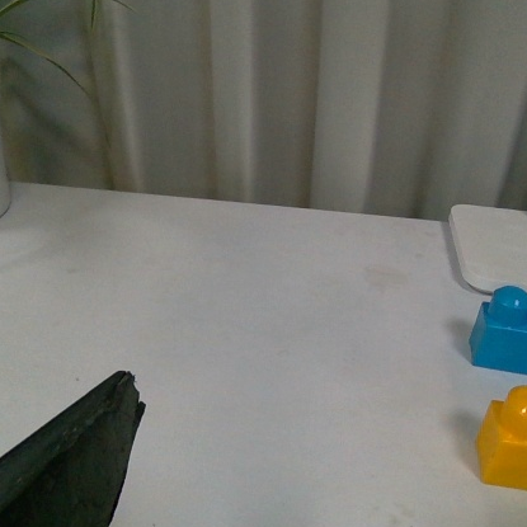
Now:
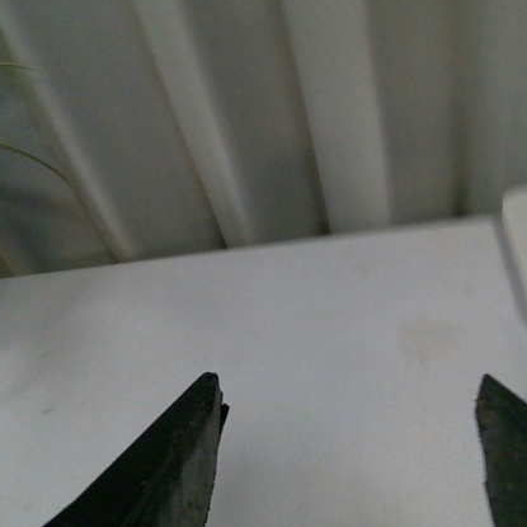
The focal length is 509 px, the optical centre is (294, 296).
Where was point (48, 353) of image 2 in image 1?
[71, 237]
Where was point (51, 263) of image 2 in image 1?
[64, 185]
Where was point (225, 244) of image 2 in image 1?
[224, 201]
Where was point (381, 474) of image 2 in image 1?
[343, 342]
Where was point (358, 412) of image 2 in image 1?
[329, 308]
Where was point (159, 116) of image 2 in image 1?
[203, 79]
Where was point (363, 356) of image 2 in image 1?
[336, 279]
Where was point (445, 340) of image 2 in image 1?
[397, 280]
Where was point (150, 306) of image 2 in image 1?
[162, 223]
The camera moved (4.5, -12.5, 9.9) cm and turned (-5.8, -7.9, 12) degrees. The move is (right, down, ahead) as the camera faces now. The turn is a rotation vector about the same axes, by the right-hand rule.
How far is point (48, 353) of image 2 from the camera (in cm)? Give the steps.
In image 1: (71, 237)
Lens distortion: small
With the camera's turn undone = (71, 237) rotated by (5.8, 7.9, -12) degrees = (136, 228)
Disparity in y = 228 - 353 = -125 px
Pixels from centre = 228 - 296 = -68 px
Depth = (focal length * move down - pixels from centre * move ahead) / disparity = (509 * (-12.5) - (-68) * 9.9) / (-125) = (-6362.5 - (-673.2)) / (-125) = -5689.3 / (-125) = 45.5 cm
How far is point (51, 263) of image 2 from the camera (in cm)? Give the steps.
In image 1: (64, 185)
Lens distortion: small
With the camera's turn undone = (64, 185) rotated by (5.8, 7.9, -12) degrees = (117, 180)
Disparity in y = 180 - 263 = -83 px
Pixels from centre = 180 - 296 = -116 px
Depth = (focal length * move down - pixels from centre * move ahead) / disparity = (509 * (-12.5) - (-116) * 9.9) / (-83) = (-6362.5 - (-1148.4)) / (-83) = -5214.1 / (-83) = 62.8 cm
